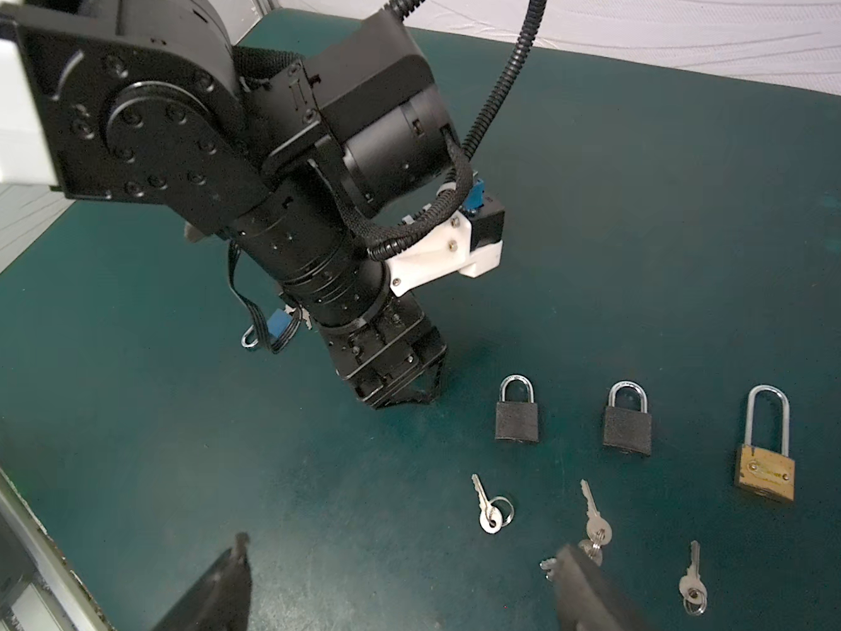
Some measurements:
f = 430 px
Does the dark grey padlock located at [626, 424] fall inside the left half of the frame?
Answer:
No
In a horizontally flipped copy of this photo, which side of the brass padlock located at [765, 474] would the dark grey padlock located at [626, 424] be on: left or right?
Answer:
Right
If a finger tracing straight across the picture must touch the key located at [596, 527] before the brass padlock located at [765, 474], does it start from the left or right?
Answer:
Left
